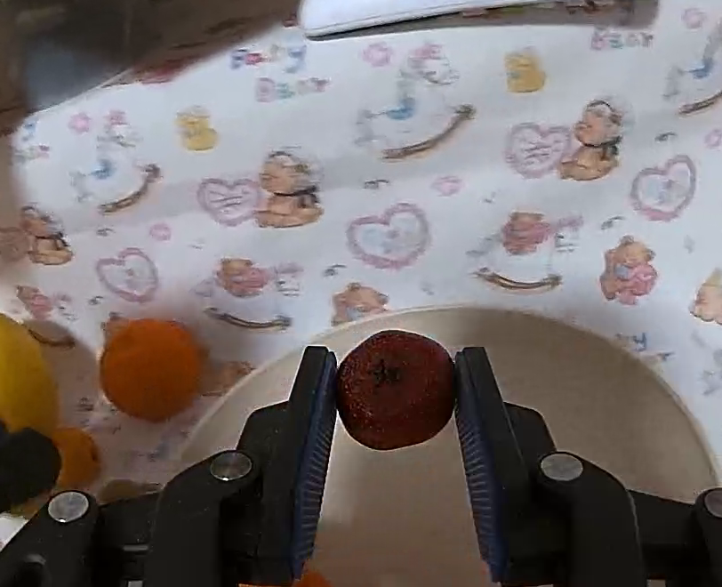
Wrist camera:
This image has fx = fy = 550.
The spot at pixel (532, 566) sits 69 mm from the camera.
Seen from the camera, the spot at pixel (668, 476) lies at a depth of 161 mm.
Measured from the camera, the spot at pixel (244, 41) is 205 mm away.
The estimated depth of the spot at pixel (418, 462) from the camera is 204 mm.
